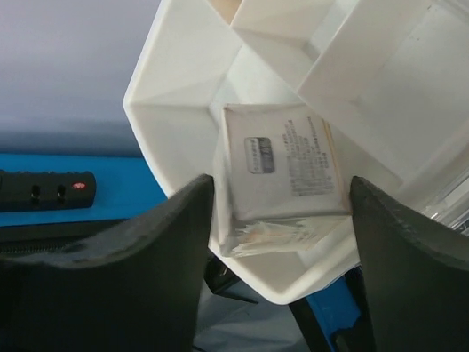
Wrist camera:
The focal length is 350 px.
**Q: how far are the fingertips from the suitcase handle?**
21.2 centimeters

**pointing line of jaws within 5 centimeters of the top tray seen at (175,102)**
no

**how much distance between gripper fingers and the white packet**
1.4 centimeters

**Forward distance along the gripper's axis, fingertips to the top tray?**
10.3 centimeters

